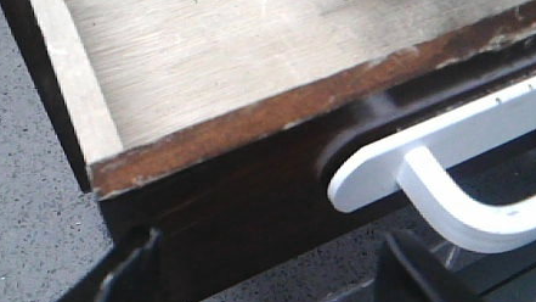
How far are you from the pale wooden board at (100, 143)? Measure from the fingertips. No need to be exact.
6 cm

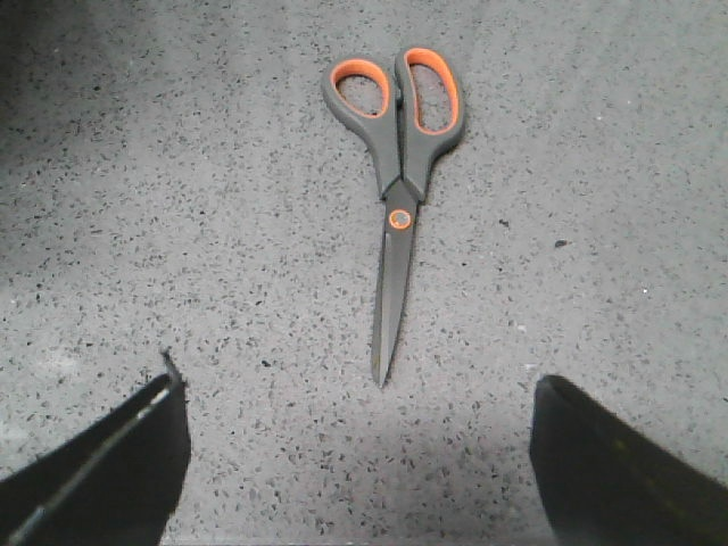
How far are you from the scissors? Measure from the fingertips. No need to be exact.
19 cm

